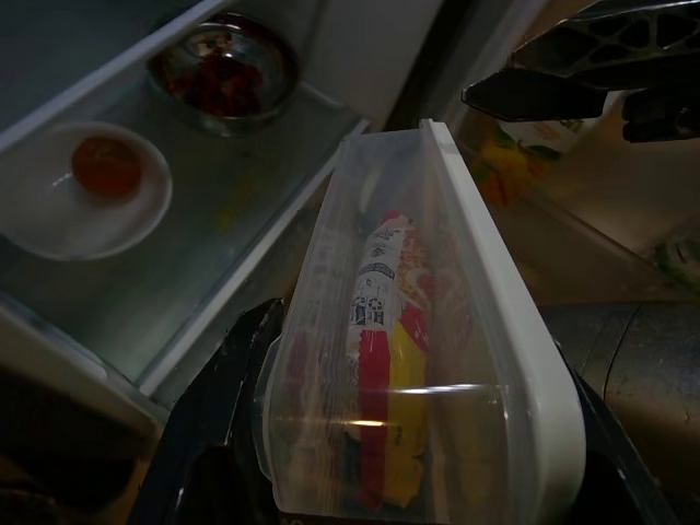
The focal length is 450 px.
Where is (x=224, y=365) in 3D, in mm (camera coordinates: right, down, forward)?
(-22, 18, 75)

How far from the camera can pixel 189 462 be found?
6.2 cm

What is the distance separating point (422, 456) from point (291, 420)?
2.4 cm

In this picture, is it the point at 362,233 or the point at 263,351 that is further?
the point at 362,233

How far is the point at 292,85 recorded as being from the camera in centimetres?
54.6

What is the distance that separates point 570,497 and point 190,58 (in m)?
0.591

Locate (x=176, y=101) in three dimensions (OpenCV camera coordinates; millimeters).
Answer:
(-195, -175, 486)

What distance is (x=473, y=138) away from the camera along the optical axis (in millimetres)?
535

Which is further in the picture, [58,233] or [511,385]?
[58,233]

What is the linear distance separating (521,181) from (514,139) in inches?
2.26

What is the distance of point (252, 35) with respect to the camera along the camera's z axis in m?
0.557

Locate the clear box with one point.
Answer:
(438, 329)

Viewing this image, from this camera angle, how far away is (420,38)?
1.702 feet

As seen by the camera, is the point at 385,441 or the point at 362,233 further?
the point at 362,233

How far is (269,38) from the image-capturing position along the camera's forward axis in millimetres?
557

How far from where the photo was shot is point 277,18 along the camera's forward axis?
1.865 feet

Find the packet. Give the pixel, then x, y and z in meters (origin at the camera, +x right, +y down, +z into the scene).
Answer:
(384, 361), at (0.006, 0.019, 0.083)

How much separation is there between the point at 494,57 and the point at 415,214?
394mm

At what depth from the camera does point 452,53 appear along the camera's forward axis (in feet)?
1.683
